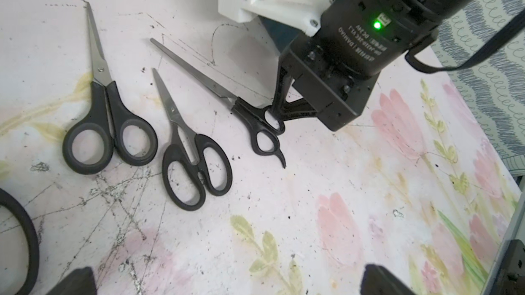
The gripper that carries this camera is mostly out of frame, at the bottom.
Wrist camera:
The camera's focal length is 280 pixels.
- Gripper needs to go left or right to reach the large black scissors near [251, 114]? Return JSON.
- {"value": "right"}
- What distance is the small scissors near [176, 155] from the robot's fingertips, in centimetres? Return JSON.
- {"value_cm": 14.1}
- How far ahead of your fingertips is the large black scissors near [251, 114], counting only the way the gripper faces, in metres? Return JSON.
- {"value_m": 0.190}
